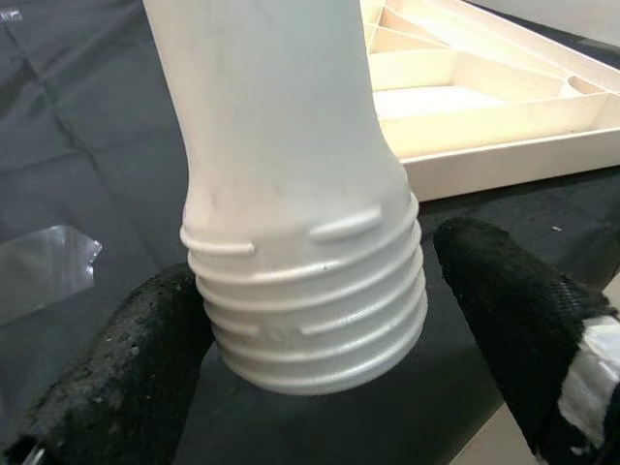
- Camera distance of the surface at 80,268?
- 0.205 m
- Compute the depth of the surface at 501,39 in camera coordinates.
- 0.401 m
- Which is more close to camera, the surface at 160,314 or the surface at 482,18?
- The surface at 160,314
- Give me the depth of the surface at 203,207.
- 0.075 m
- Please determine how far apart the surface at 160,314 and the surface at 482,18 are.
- 0.480 m
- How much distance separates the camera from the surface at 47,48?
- 0.390 m
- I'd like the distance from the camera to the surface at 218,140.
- 0.070 m
